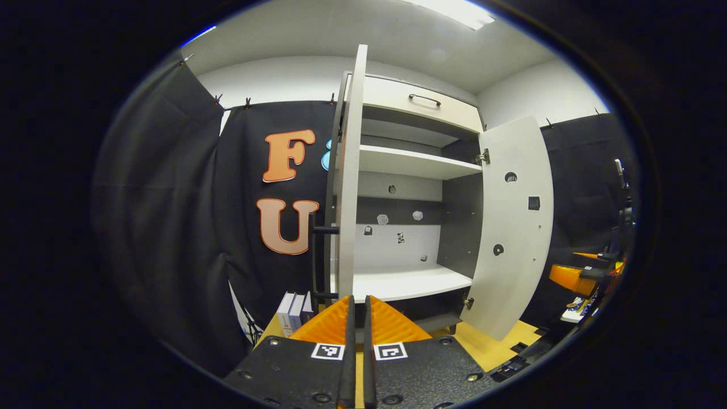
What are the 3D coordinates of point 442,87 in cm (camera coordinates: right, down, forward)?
(69.3, -116.9, 112.7)

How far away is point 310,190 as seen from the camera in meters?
0.86

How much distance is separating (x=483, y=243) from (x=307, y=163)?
2.793ft

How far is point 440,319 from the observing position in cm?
52.1

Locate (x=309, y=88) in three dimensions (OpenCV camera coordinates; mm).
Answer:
(-336, -858, 899)

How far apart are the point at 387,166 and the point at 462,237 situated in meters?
0.41

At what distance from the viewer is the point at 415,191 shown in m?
0.73

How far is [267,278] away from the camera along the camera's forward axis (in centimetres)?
81.5

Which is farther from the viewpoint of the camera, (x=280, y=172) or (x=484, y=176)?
(x=280, y=172)

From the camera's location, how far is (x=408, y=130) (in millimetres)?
592

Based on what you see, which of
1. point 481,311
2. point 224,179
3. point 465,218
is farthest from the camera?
point 224,179

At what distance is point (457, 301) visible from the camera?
1.823 feet

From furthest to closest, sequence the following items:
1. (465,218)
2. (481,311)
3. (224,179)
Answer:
1. (224,179)
2. (465,218)
3. (481,311)

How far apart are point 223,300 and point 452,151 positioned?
4.860ft

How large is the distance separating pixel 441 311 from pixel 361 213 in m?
0.57

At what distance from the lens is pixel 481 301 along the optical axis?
0.42 m

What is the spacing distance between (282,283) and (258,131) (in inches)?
37.79

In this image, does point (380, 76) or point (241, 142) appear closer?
point (380, 76)

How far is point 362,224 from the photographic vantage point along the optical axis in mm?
694

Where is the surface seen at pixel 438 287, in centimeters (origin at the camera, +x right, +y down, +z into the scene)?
(24.7, 29.5, 49.3)

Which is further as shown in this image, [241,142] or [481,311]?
[241,142]

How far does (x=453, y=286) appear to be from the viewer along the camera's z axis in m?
0.49

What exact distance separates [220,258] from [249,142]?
0.74 m
